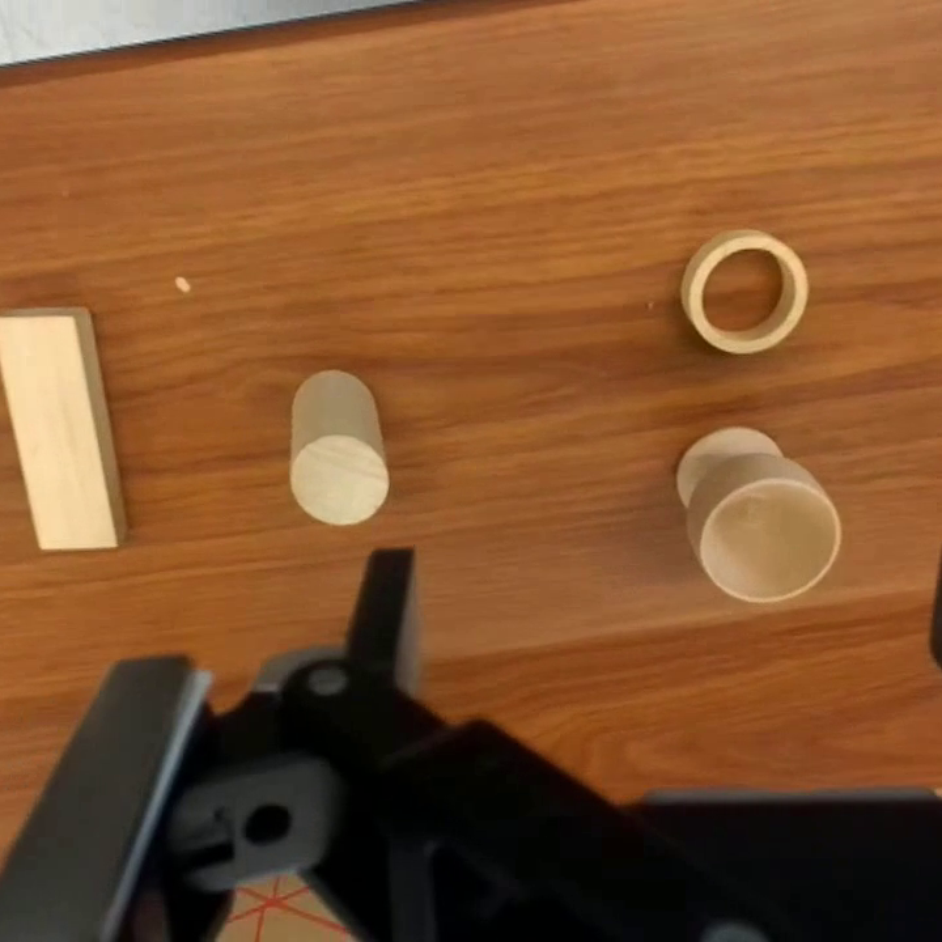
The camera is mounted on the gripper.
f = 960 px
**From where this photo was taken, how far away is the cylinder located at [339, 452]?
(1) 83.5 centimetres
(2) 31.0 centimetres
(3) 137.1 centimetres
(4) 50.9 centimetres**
2

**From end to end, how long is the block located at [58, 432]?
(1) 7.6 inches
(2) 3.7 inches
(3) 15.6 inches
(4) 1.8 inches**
2

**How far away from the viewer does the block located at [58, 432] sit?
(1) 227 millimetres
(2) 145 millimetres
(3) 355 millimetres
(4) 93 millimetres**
3

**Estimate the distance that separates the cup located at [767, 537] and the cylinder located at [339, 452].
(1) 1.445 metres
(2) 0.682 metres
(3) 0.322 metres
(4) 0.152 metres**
4

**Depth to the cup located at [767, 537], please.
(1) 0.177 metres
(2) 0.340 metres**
2

